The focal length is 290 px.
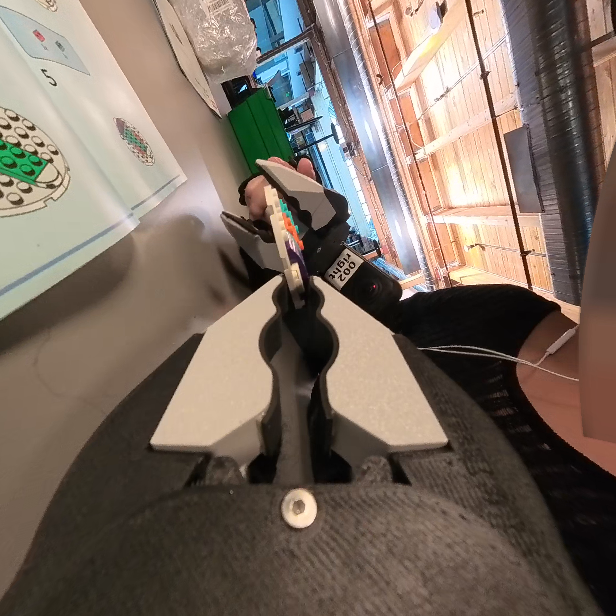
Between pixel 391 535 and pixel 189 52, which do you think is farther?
pixel 189 52

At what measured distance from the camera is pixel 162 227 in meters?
0.18

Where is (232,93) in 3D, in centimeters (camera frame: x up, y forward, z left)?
(93.4, 127.6, 33.4)

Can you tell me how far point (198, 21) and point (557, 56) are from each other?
2509 millimetres

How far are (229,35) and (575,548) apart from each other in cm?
73.0

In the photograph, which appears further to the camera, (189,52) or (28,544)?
(189,52)

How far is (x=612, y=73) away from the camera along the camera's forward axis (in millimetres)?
2307

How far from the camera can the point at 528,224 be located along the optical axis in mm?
3320

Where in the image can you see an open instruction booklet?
(27, 116)

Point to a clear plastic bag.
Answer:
(217,25)

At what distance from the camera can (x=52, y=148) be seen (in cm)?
9.4

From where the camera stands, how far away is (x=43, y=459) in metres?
0.08

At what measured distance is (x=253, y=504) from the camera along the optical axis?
0.05 metres

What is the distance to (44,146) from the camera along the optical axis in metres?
0.09

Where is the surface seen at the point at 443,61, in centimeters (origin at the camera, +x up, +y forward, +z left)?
(341.6, 412.9, -187.8)

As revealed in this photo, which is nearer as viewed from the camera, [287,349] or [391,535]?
[391,535]

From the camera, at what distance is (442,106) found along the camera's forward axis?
14.913ft

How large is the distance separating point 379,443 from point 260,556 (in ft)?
0.10

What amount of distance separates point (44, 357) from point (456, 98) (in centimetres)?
547.6
